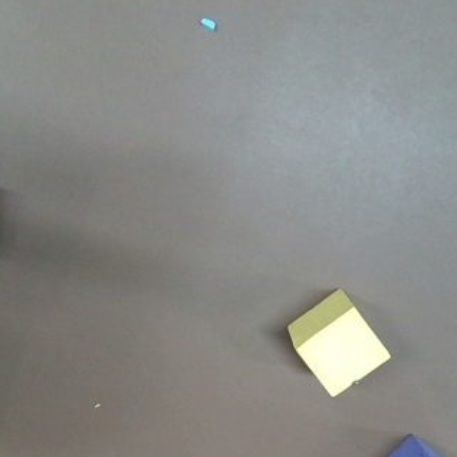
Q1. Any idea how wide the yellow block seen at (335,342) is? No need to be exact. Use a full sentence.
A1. From the image, the width of the yellow block seen at (335,342) is estimated at 6cm.

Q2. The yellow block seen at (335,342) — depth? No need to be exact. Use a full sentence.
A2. The yellow block seen at (335,342) sits 48cm from the camera.

